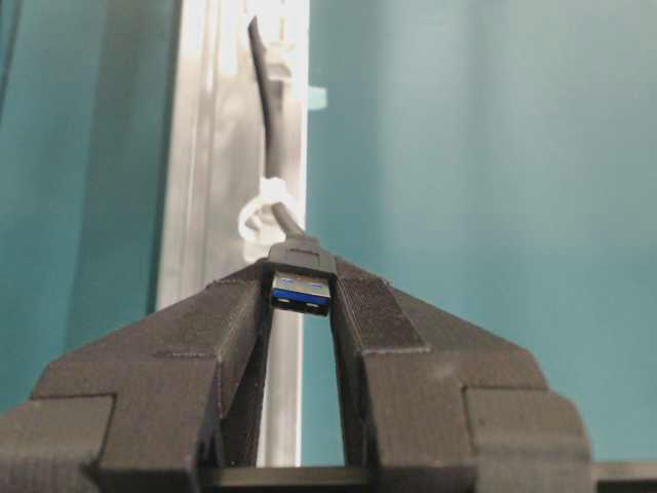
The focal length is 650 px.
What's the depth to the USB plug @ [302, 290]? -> Looks like 144mm.
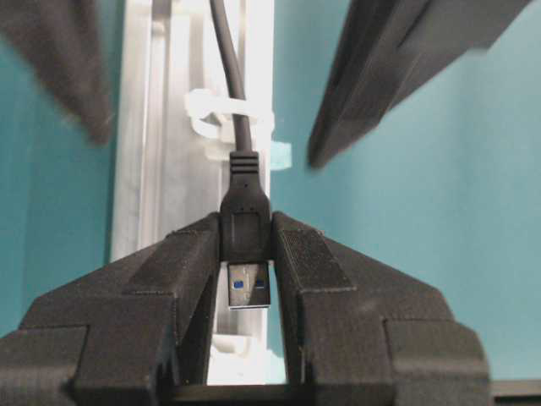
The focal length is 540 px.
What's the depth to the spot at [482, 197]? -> Looks like 236mm.
